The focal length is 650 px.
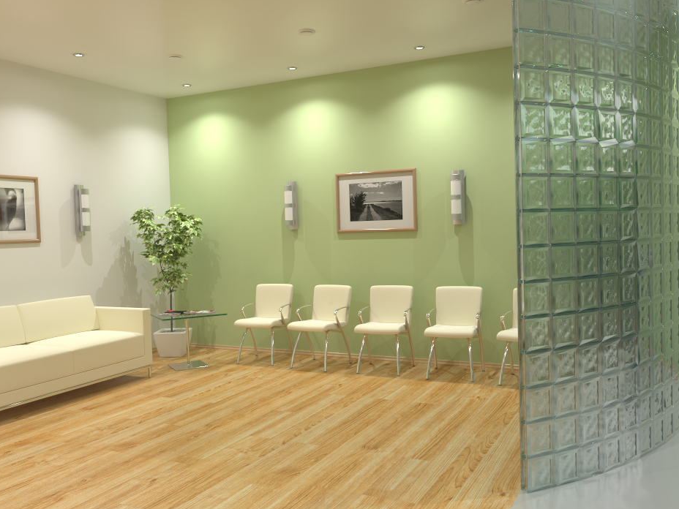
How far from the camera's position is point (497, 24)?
19.5 feet

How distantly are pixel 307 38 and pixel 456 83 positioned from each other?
69.0 inches

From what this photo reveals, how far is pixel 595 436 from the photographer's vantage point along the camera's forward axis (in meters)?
3.92

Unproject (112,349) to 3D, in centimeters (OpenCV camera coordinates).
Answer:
(-226, 94, 643)

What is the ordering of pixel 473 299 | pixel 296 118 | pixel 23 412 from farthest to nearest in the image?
1. pixel 296 118
2. pixel 473 299
3. pixel 23 412

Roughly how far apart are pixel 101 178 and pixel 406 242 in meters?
3.69

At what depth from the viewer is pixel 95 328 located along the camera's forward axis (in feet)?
23.2

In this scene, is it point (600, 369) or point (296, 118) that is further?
point (296, 118)

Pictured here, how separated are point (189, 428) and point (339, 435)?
3.95 feet

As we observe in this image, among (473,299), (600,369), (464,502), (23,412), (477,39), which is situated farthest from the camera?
(473,299)

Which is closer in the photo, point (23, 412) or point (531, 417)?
point (531, 417)

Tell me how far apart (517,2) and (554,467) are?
2.64 m

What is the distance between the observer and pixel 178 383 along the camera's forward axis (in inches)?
260

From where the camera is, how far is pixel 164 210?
8.68 meters

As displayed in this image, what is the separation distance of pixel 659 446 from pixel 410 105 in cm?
430

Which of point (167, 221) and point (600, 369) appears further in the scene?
point (167, 221)

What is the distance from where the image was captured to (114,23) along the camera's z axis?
218 inches

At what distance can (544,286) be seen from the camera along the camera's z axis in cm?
370

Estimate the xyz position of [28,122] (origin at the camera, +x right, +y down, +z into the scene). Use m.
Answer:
(-3.28, -1.39, 6.81)

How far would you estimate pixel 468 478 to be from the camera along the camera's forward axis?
392 cm

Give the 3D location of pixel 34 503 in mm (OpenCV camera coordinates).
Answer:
(-1762, 1437, 3724)

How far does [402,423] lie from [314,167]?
368 centimetres

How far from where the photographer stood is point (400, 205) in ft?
24.0
